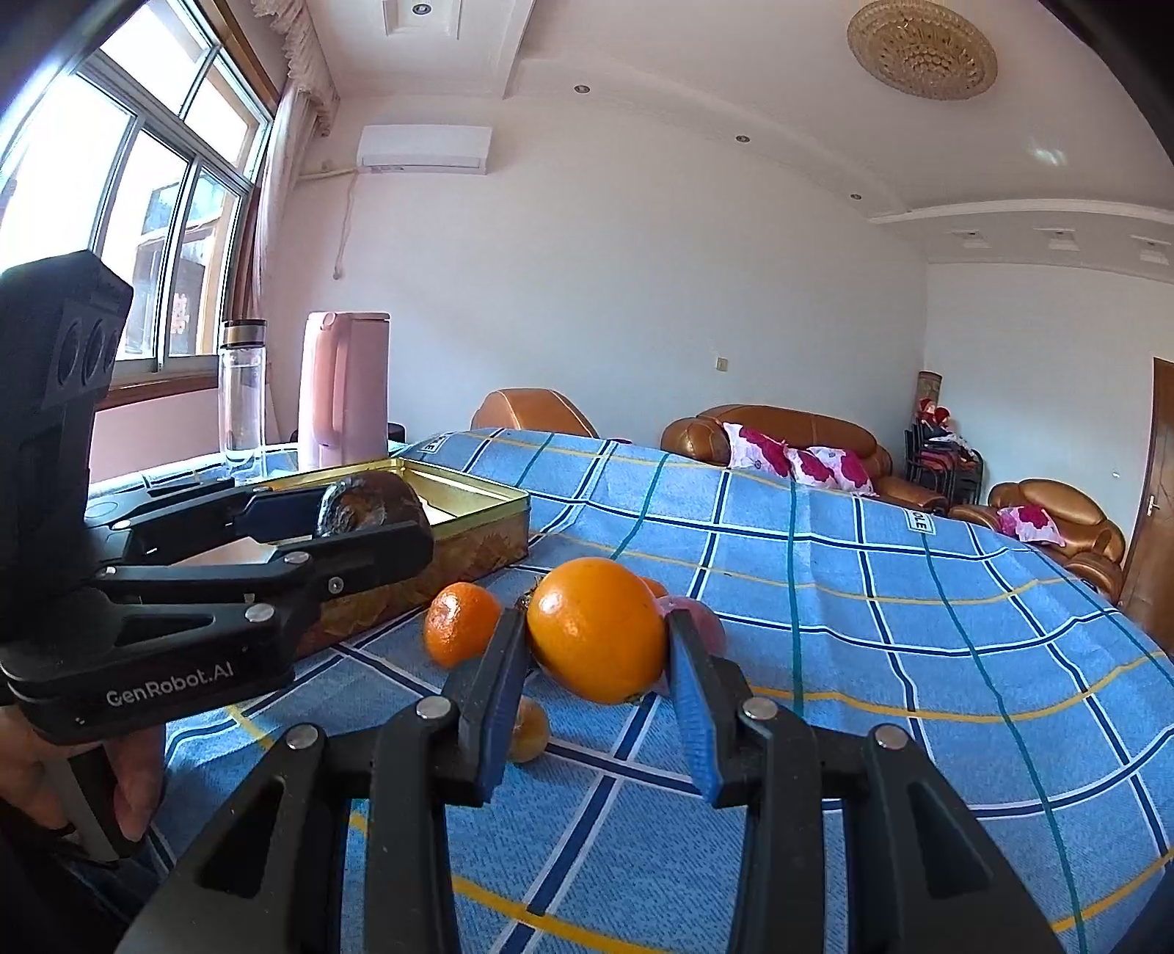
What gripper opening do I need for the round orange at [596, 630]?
3.3 cm
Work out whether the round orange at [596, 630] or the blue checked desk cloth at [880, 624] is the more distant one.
the blue checked desk cloth
